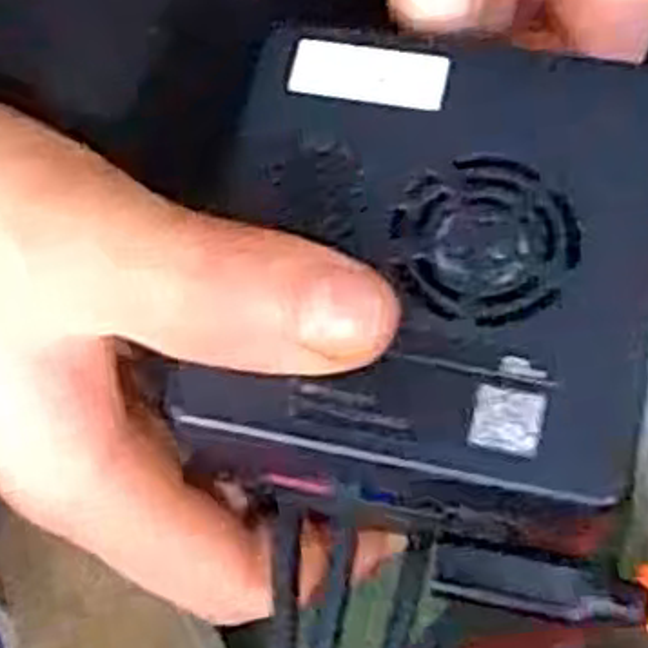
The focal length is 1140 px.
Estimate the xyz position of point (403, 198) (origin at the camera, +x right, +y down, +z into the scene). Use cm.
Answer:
(1.3, -2.0, 18.9)

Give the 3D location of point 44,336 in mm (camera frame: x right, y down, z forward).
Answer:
(-44, 2, 174)

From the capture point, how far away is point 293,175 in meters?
0.192

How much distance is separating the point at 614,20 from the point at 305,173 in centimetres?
7.1

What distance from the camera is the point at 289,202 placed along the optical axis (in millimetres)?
191

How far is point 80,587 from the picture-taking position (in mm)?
487

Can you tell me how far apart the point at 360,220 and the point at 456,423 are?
37mm

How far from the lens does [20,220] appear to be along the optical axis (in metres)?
0.176

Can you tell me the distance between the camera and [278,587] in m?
0.206

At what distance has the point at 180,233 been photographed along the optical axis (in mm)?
171

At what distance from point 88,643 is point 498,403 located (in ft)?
1.153

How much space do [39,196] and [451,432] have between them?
7.4 centimetres

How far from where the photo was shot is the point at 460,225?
18.8 cm

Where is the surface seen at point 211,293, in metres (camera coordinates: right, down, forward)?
(-0.017, -0.004, 0.166)

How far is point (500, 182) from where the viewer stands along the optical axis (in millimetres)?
190

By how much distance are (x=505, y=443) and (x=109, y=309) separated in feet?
0.206

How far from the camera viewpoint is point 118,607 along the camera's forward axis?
48.6 centimetres
